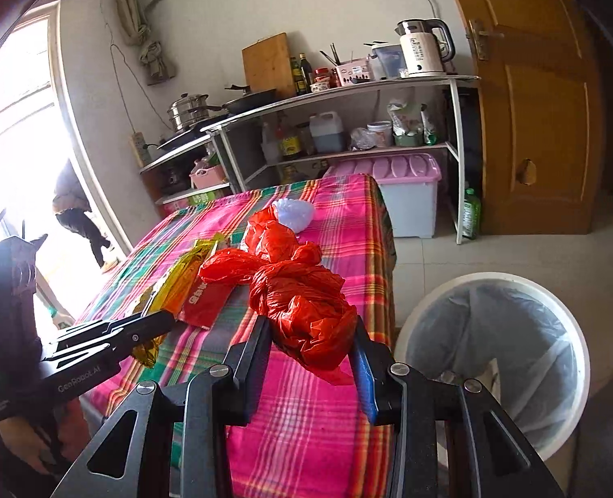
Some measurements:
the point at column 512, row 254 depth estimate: 83 cm
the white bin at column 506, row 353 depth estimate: 25 cm
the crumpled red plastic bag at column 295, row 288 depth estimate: 12 cm
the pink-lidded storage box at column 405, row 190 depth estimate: 96 cm
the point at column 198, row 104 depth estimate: 115 cm
